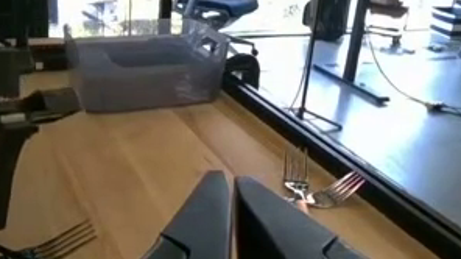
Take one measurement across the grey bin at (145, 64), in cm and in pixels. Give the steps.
Real size ≈ 19.6 cm
Edge pixels: (72, 71), (225, 57)
Size in the image = √((225 - 72)² + (71 - 57)²) = 154 px
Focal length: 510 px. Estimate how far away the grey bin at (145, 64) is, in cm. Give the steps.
Distance from the camera = focal length · real size / size in the image = 510 · 19.6 / 154 = 64.9 cm
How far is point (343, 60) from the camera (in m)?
3.816
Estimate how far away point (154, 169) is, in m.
0.490
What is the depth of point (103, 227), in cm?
39.6
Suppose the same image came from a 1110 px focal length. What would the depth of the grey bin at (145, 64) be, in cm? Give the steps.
Distance from the camera = focal length · real size / size in the image = 1110 · 19.6 / 154 = 141.3 cm
